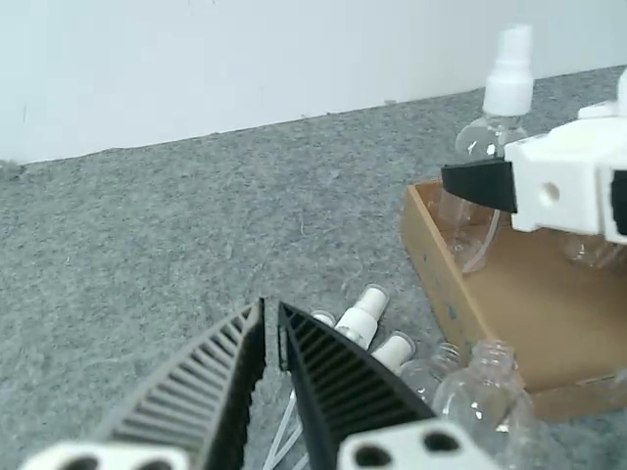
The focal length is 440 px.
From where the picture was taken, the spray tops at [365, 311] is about 279 mm away.
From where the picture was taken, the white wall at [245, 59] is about 425 mm away.
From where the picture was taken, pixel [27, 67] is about 396 mm away.
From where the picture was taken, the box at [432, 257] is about 285 mm away.
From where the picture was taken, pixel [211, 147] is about 437 mm away.
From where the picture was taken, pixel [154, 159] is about 425 mm away.
